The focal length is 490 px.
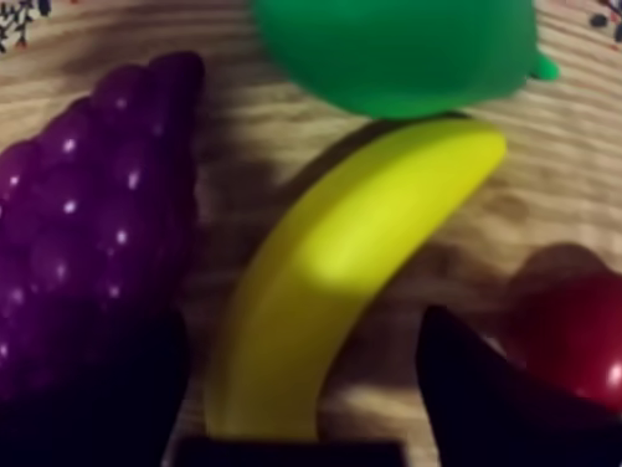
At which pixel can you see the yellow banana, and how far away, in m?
[350, 273], 0.113 m

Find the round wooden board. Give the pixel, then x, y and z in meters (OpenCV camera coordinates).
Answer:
[592, 162], at (0.093, -0.024, 0.139)

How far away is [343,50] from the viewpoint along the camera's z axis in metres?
0.096

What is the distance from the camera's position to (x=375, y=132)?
0.142 metres

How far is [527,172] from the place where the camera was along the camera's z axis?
0.143 metres

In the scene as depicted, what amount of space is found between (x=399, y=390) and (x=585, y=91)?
0.119m

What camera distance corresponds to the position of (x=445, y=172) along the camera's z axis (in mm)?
116

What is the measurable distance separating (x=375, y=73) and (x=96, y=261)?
0.075 meters

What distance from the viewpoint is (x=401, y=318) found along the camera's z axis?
0.152 m

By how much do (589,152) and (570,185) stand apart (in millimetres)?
13

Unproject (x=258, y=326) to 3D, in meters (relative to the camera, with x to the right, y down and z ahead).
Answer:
(-0.013, 0.022, 0.115)

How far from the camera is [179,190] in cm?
11.7

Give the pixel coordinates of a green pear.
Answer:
(400, 51)

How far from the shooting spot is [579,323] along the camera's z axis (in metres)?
0.118

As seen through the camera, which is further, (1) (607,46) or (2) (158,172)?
(1) (607,46)

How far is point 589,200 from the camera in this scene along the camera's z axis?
0.143m

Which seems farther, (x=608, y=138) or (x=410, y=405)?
(x=410, y=405)

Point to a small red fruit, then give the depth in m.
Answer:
(586, 337), 0.115 m

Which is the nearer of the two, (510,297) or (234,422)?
(234,422)

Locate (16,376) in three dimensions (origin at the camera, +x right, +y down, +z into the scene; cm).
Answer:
(-7.0, 3.4, 9.6)
